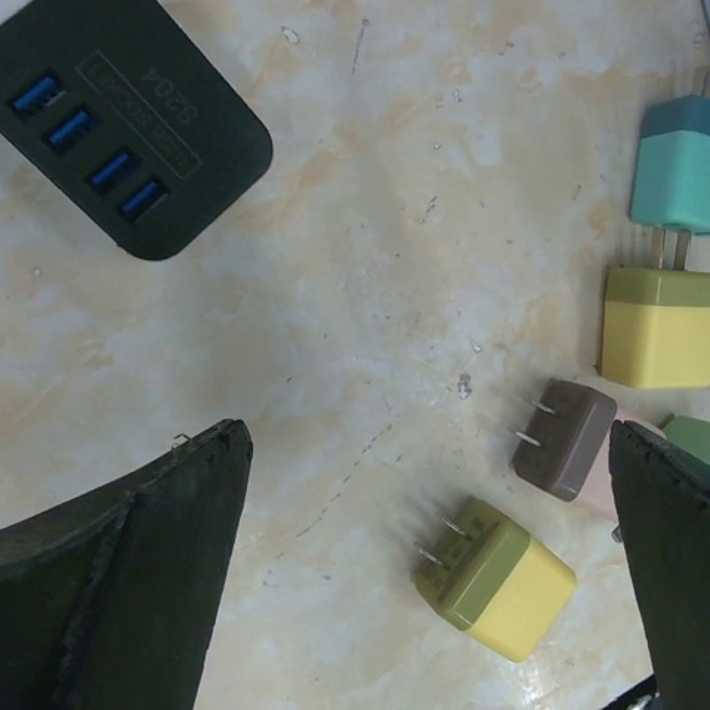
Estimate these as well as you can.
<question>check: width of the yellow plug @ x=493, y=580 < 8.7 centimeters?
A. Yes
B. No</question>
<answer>A</answer>
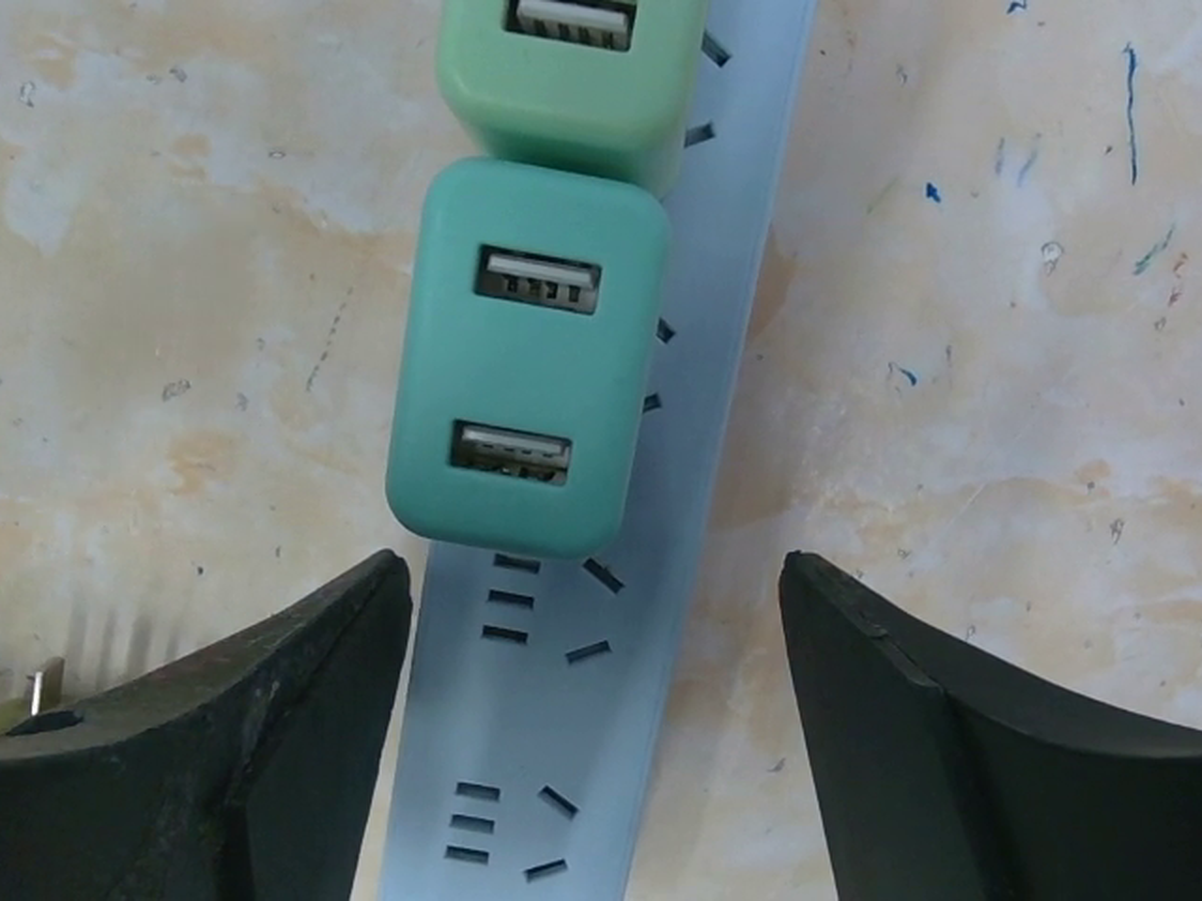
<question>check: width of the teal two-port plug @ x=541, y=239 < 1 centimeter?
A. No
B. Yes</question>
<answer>A</answer>
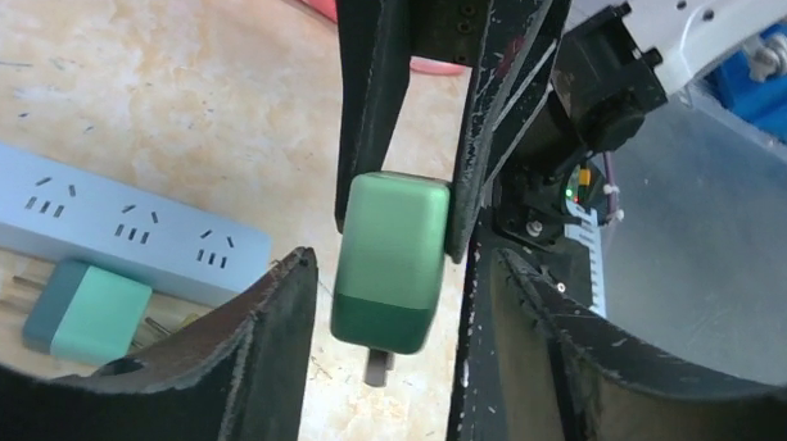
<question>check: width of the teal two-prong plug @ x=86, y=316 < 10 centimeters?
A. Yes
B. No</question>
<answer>A</answer>
